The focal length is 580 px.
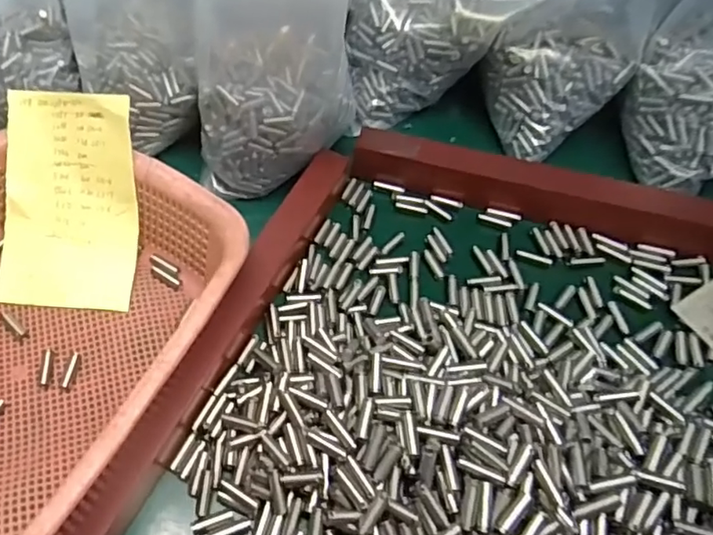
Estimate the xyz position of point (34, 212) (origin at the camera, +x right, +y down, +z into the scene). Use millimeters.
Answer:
(-238, -40, 389)

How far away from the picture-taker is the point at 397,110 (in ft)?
1.733

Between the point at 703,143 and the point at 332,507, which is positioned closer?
the point at 332,507

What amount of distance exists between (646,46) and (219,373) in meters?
0.397

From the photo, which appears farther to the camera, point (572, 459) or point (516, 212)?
point (516, 212)

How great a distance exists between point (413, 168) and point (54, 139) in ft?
0.913

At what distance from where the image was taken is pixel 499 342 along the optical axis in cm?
41.1

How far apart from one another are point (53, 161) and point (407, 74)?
29.4 centimetres

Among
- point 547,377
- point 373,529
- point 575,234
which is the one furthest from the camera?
point 575,234

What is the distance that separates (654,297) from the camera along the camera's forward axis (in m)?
0.453

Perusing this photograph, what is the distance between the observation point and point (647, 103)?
49.9cm

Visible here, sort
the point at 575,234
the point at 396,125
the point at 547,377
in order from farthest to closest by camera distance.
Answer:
1. the point at 396,125
2. the point at 575,234
3. the point at 547,377

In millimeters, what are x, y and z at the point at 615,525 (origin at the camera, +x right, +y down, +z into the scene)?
(124, 129, 339)

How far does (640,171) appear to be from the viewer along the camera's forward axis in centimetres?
51.6

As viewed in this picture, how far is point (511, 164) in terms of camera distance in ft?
1.666

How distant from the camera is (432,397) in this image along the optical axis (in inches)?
14.19

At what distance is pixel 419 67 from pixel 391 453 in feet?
1.019

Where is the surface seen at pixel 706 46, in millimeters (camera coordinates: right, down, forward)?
(247, -164, 488)

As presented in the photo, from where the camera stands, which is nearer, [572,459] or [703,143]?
[572,459]

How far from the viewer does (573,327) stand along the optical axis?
0.432 meters

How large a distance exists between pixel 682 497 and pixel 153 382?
0.287 meters

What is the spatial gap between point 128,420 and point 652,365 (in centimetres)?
32.9

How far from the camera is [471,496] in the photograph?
0.331 metres
